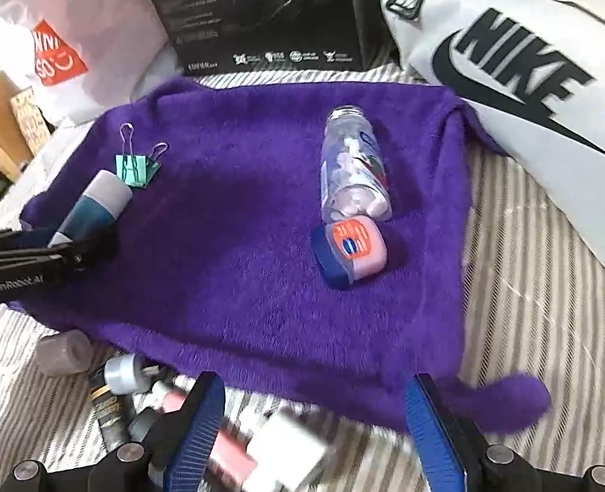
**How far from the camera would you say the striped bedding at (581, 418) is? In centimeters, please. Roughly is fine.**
Roughly 13 cm.

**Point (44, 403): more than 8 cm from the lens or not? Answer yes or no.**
yes

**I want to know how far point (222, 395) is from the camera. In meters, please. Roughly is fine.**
It's 0.11 m away.

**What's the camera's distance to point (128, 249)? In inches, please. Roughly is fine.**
Estimated at 10 in.

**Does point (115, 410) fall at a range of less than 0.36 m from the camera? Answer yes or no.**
yes

